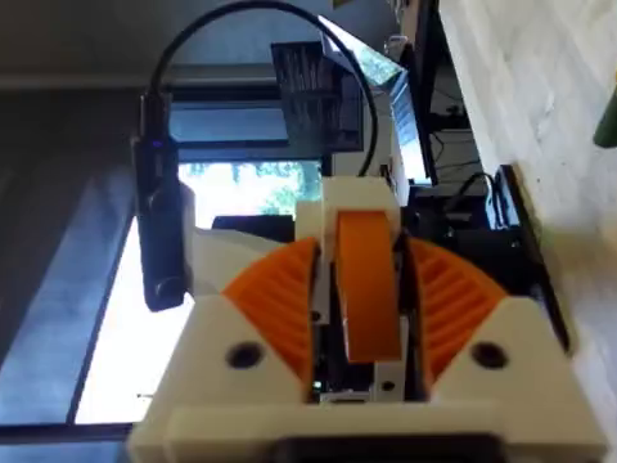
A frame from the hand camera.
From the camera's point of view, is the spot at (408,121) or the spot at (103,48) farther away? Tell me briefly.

Probably the spot at (103,48).

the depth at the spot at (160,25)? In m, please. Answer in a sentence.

It's roughly 3.96 m from the lens.

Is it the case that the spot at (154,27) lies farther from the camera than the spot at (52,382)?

Yes

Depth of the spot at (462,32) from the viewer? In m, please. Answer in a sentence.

That's 0.66 m.

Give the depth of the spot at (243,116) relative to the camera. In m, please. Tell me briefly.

4.36 m from the camera.

